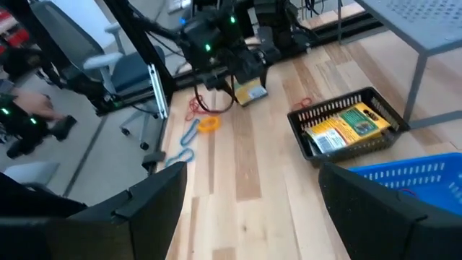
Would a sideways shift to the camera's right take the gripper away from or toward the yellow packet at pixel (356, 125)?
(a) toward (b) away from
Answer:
a
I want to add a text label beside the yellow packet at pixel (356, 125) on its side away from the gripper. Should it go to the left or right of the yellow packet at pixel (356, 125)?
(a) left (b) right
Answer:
b
